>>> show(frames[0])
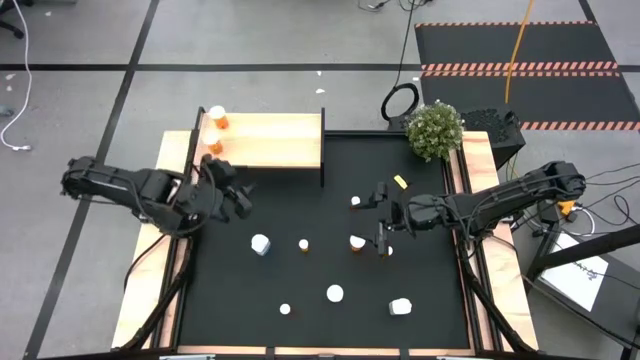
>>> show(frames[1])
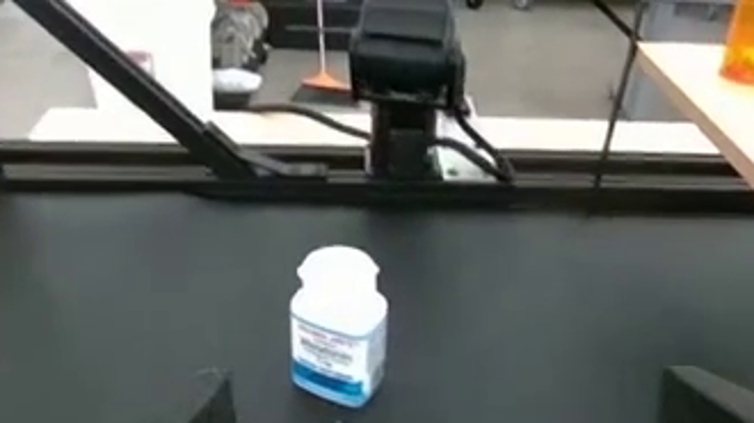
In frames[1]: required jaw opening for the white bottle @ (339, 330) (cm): 5.4
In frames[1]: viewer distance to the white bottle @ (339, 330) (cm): 40.3
